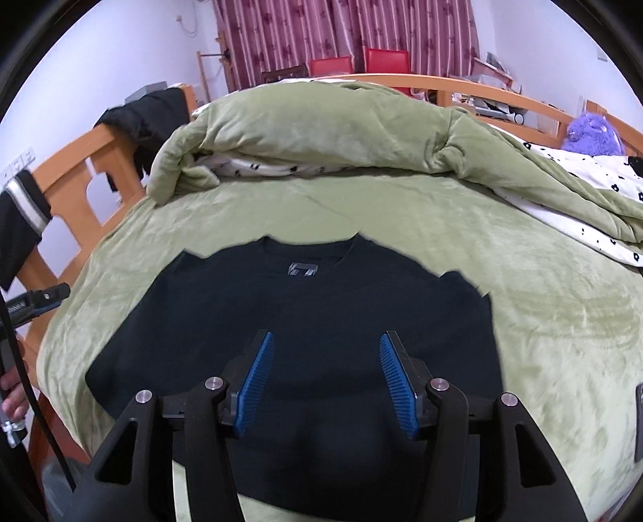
Depth check: which is nearer the camera, the spot at (x=358, y=352) or the spot at (x=321, y=88)?
The spot at (x=358, y=352).

Give me the range from the camera to the spot at (x=430, y=284).
Approx. 31.4 cm.

How far back is the spot at (x=474, y=178) relative to the spot at (x=332, y=319), as seen by the camera?
Approx. 18.0 cm.

Camera distance of the spot at (x=216, y=267)?
Approx. 39.5 cm.

Find the distance between the spot at (x=326, y=445) and the camera.
Approx. 19.5 cm.

What is the direct line distance between the spot at (x=430, y=284) and the spot at (x=321, y=88)?
Approx. 58.2 cm.

